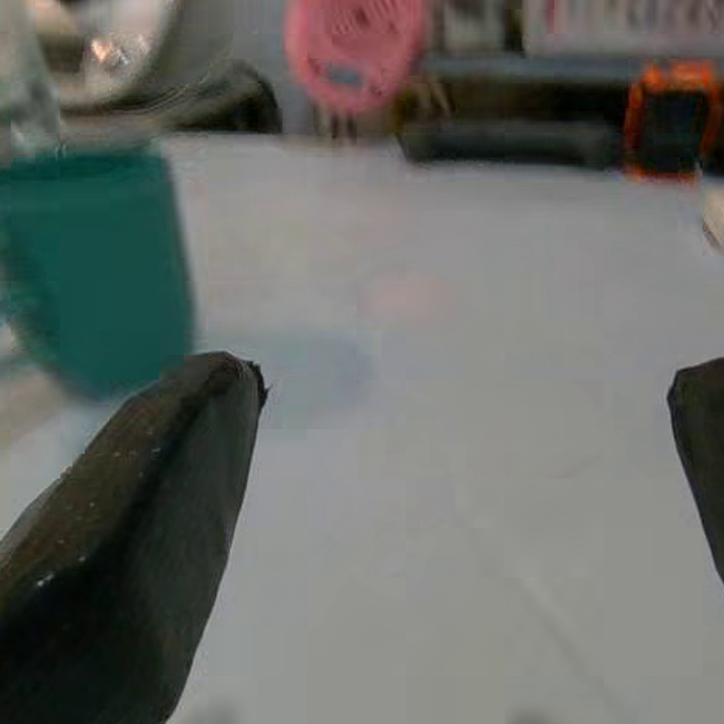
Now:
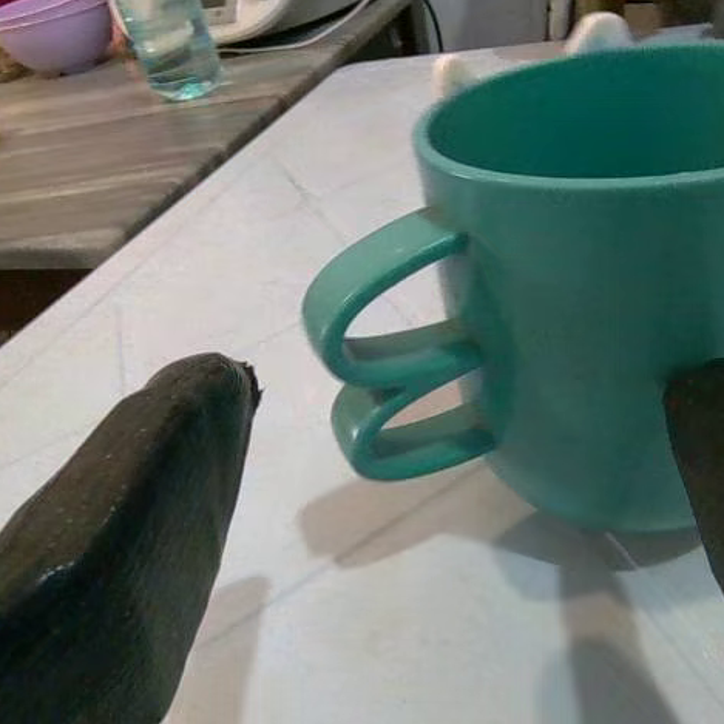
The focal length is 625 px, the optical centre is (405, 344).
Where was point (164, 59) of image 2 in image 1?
[9, 110]
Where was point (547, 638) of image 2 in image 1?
[48, 423]
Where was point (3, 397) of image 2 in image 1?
out of view
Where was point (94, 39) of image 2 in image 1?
out of view
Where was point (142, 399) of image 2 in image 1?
on the gripper
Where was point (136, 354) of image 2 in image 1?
out of view
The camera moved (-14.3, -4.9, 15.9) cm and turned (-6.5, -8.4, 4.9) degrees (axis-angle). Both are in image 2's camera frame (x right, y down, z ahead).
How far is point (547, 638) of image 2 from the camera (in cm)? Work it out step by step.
Same point in image 1: (48, 423)
Lens distortion: small
With the camera's turn undone = (48, 423) rotated by (6.5, 8.4, -4.9) degrees = (168, 373)
Disparity in x = 168 - 547 = -379 px
Pixels from centre = 168 - 405 = -237 px
Depth = (focal length × move right - pixels from centre × move ahead) / disparity = (625 × (-14.3) - (-237) × 15.9) / (-379) = (-8937.5 - (-3768.3)) / (-379) = -5169.2 / (-379) = 13.6 cm
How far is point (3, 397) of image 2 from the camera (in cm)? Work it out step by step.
Same point in image 1: out of view, so can't triangulate
Estimated depth ≈ 24.5 cm
